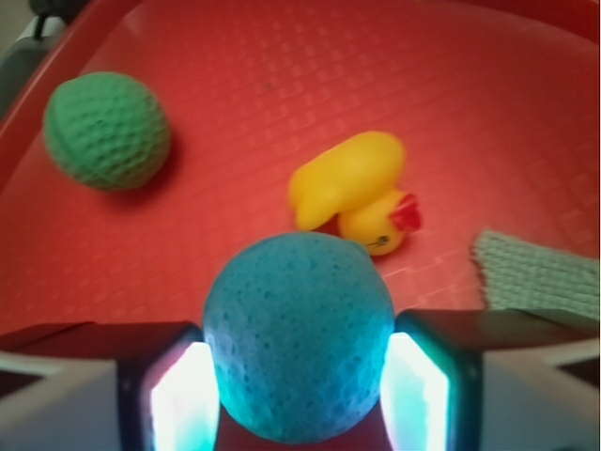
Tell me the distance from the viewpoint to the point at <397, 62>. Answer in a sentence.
The z-distance from the camera to the point at <397, 62> is 117 mm.
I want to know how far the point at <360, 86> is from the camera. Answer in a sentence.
The point at <360, 86> has a depth from the camera of 119 mm.
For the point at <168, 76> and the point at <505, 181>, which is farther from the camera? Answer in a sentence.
In terms of distance to the camera, between the point at <168, 76> and the point at <505, 181> the larger belongs to the point at <168, 76>.
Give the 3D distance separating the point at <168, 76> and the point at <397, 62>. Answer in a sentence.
distance from the point at <168, 76> to the point at <397, 62> is roughly 106 mm
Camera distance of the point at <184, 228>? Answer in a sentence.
From where the picture was taken, the point at <184, 228> is about 120 mm away.
